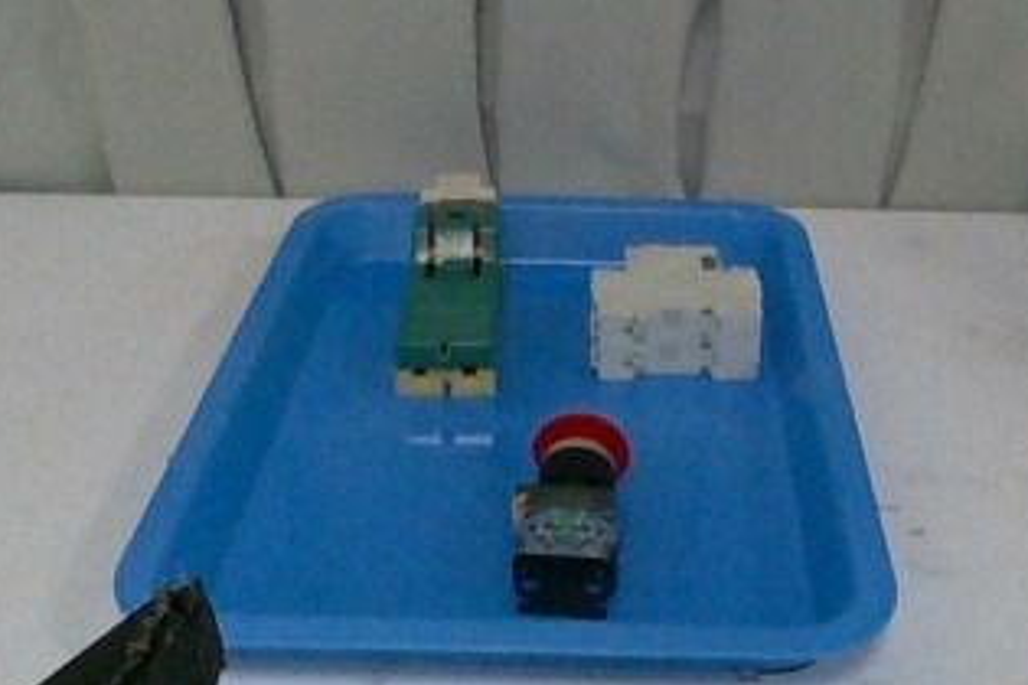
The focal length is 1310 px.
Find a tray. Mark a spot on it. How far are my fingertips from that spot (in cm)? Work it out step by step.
Where the fingertips would meet: pixel (720, 603), depth ≈ 10.2 cm
Tray: pixel (350, 510), depth ≈ 51.9 cm
Ahead = object depth - fingertip depth = 51.9 - 10.2 = 41.7 cm
Right of the fingertips ≈ -11.0 cm
Down from the fingertips ≈ 5.1 cm
Straight-line distance = √(ahead² + right² + down²) = √(41.7² + (-11.0)² + 5.1²) = 43.4 cm
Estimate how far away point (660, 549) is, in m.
0.50
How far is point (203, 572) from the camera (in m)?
0.48
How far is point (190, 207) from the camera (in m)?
0.77
